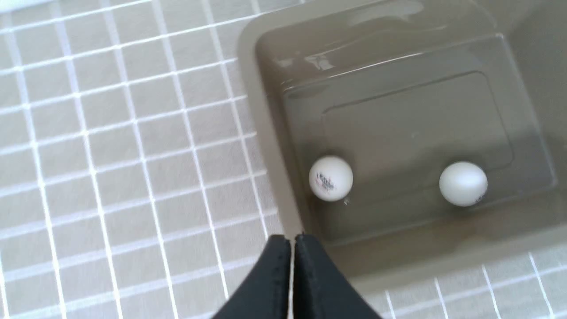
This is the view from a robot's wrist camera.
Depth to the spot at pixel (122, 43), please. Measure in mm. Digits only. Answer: 401
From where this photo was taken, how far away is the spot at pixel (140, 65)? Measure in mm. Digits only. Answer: 398
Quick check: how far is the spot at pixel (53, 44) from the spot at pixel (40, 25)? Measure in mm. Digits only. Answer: 24
